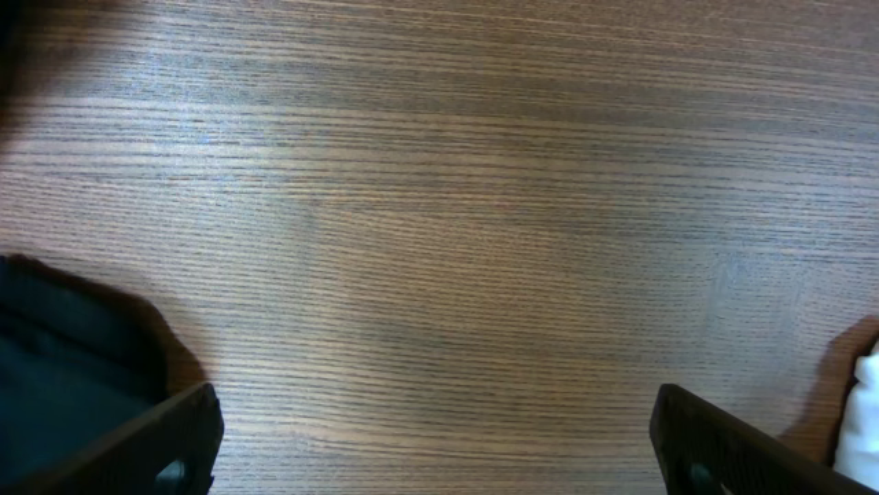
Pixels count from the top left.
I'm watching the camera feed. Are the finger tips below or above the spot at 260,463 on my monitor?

above

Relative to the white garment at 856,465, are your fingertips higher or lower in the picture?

higher

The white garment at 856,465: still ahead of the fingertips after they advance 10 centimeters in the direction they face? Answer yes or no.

no

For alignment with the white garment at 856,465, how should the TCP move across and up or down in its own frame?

18.4 centimeters right and 10.0 centimeters down

